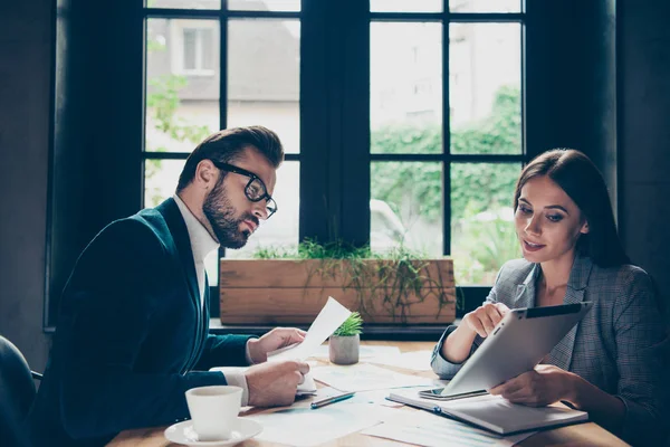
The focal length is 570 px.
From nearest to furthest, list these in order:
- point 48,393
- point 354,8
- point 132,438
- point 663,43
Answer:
1. point 132,438
2. point 48,393
3. point 663,43
4. point 354,8

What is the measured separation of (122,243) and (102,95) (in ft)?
5.12

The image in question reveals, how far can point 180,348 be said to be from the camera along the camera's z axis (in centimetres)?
142

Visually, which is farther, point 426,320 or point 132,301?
point 426,320

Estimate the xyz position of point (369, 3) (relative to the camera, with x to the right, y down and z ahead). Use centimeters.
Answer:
(16, -104, 268)

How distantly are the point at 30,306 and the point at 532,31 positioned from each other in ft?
8.41

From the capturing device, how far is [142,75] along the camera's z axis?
266cm

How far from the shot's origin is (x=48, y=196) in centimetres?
236

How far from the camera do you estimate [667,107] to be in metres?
2.21

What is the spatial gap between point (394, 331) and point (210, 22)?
1.67 m

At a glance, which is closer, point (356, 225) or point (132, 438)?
point (132, 438)

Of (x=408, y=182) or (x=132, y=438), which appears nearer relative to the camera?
(x=132, y=438)

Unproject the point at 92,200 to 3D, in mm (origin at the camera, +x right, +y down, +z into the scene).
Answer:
(-1118, -105, 2604)

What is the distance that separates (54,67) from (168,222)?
128 centimetres

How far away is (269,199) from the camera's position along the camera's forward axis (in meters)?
1.72

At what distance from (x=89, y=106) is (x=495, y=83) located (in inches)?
75.7

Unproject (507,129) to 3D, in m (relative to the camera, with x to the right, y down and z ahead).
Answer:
(0.83, -0.46, 2.73)

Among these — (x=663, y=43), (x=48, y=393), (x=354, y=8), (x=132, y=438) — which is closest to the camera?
(x=132, y=438)

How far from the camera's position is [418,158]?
2.69m

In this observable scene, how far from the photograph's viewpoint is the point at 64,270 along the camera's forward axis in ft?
8.16

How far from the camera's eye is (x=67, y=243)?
249cm

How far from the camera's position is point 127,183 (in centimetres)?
263

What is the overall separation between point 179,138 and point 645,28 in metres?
2.07
